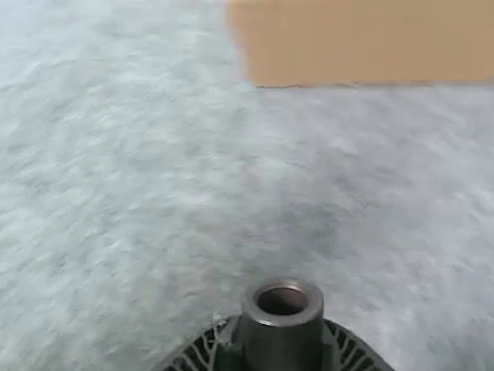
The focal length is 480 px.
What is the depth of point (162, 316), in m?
0.251
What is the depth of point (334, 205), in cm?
26.6
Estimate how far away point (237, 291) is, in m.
0.251
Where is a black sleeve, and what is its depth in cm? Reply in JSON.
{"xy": [282, 363], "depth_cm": 11.4}
